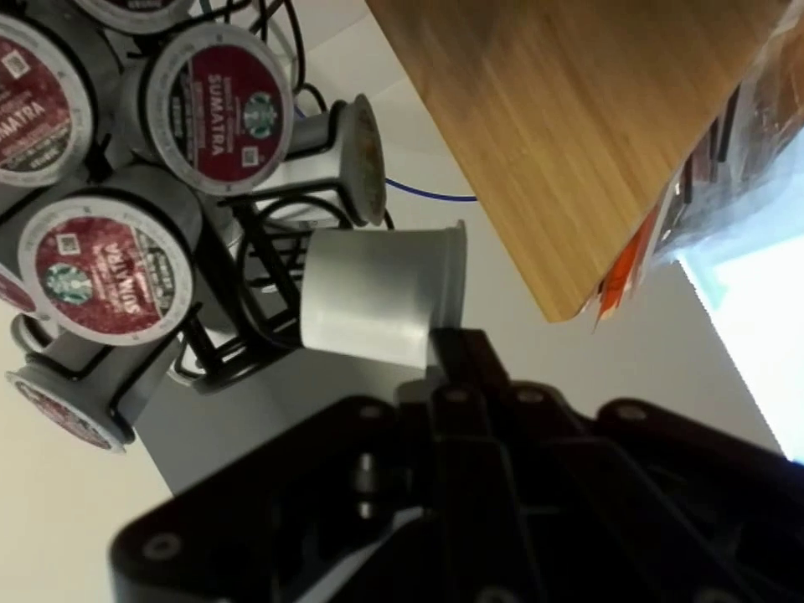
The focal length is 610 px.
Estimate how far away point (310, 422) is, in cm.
11.6
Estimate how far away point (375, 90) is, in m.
0.912
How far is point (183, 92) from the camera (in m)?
0.181
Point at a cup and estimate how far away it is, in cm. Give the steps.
Position in the image: (385, 275)
Opposite edges: (302, 287), (463, 296)
Apparent span = √((463 − 302)² + (296 − 287)²) = 161 px
Physical span ≈ 4.7 cm
Distance = focal length × physical span ÷ apparent span = 610 × 4.7 ÷ 161 = 17.8 cm
